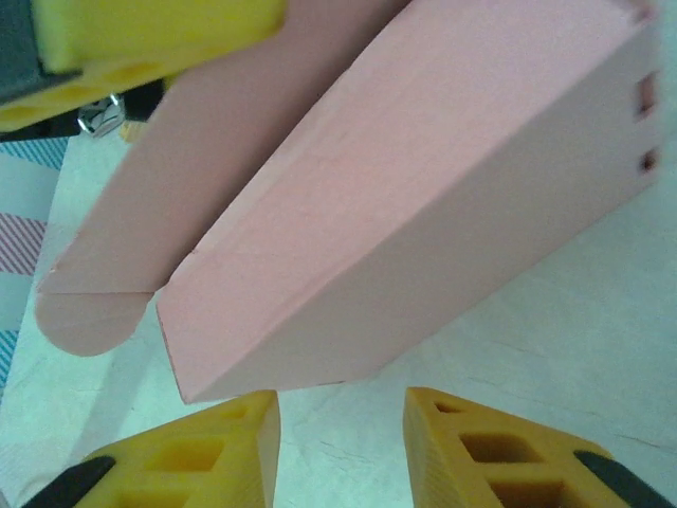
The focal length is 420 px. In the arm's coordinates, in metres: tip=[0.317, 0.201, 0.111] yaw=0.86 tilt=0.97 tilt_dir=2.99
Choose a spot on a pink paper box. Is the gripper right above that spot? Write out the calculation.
Pink paper box: pixel (490, 126)
Where the gripper would land: (493, 400)
Gap right in the image ≈ 0.042 m
Gap up in the image ≈ 0.054 m
Image right, in the arm's axes = (cos(yaw), sin(yaw)) = (cos(0.86), sin(0.86)) = (0.652, 0.758)
Image up, in the arm's axes = (-sin(yaw), cos(yaw)) = (-0.758, 0.652)
Move = gap right × image right + gap up × image up = 0.042 × (0.652, 0.758) + 0.054 × (-0.758, 0.652) = (-0.014, 0.067) m
Target = tip + move = (0.317, 0.201) + (-0.014, 0.067) = (0.303, 0.268) m
Length of the move = √((-0.014)² + 0.067²) = 0.068 m
Lined up (within 0.02 m)? 0.068 ≥ 0.02, so no
